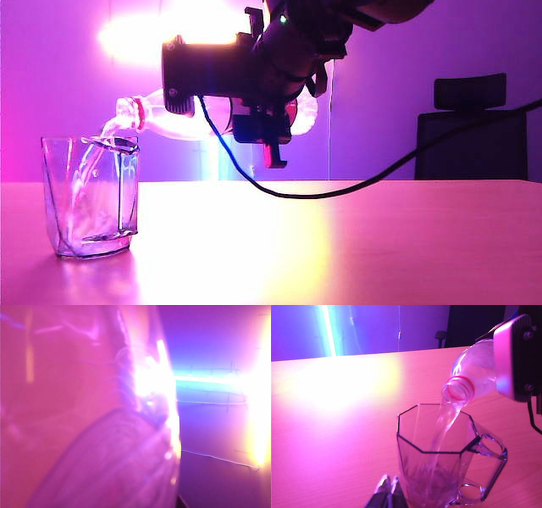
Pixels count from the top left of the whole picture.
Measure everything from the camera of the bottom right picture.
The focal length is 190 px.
Prompt: How far does the arm still need to advance before the fingertips are even with the faceted mug seen at (411, 445)?
a: 9.0 centimetres
b: 6.2 centimetres
Response: b: 6.2 centimetres

Prompt: How far do the fingertips need to slide left or right to match up with the bottle seen at (471, 368)?
a: left: 7.6 centimetres
b: right: 7.6 centimetres
Response: b: right: 7.6 centimetres

Prompt: Sideways distance, fingertips to the faceted mug seen at (411, 445)? Give it in centimeters.
Response: right: 1.0 centimetres

Prompt: What forward advance puts the fingertips level with the bottle seen at (471, 368)?
a: 14.3 centimetres
b: 6.6 centimetres
c: 30.9 centimetres
Response: a: 14.3 centimetres

Prompt: Do the fingers need to come up or go down in the wrist cam's view to aim at the bottle seen at (471, 368)?
a: down
b: up
Response: b: up

